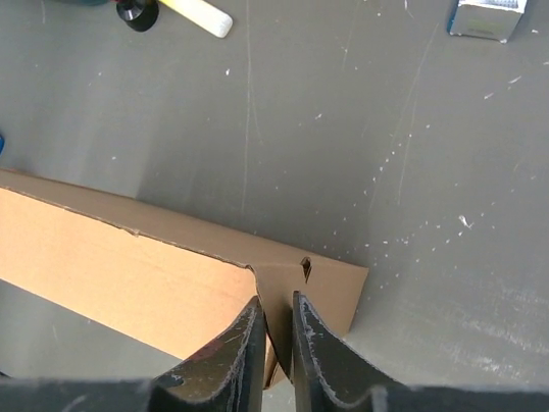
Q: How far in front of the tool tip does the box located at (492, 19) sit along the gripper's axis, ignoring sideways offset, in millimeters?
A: 253 mm
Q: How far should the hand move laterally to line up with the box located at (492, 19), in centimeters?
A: right: 16.2 cm
